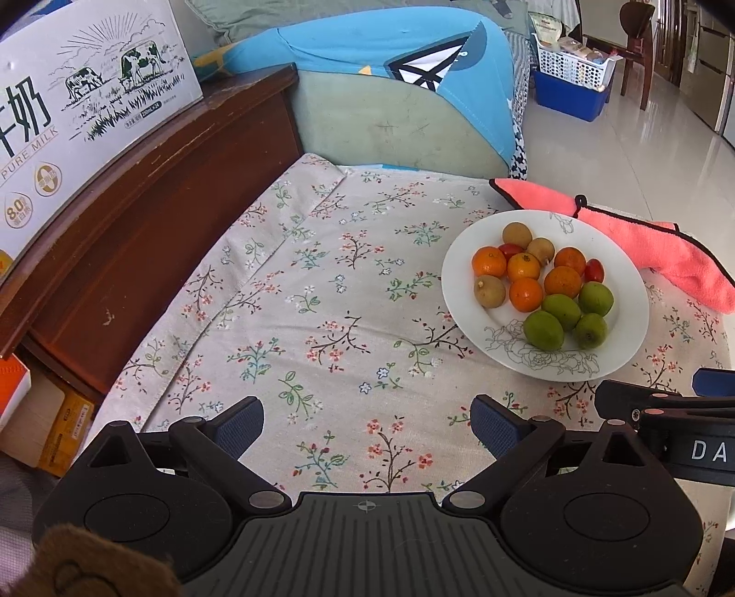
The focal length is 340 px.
What's the z-distance of pixel (450, 262) from the camera, in millimetres? 312 mm, roughly.
So how far away from us is pixel (174, 211) in this picture, in millimetres? The camera is 301 mm from pixel (174, 211).
depth of pixel (343, 416)
In millimetres, please. About 251 mm.
I need to know which of pixel (147, 151) and pixel (609, 135) is farther from the camera. Pixel (609, 135) is the more distant one.
Find the distance between pixel (343, 416) and pixel (174, 211). In millimetres, please. ~262 mm
how far away is pixel (186, 384) from the camera in this shot
In millimetres, please. Maybe 292 mm.
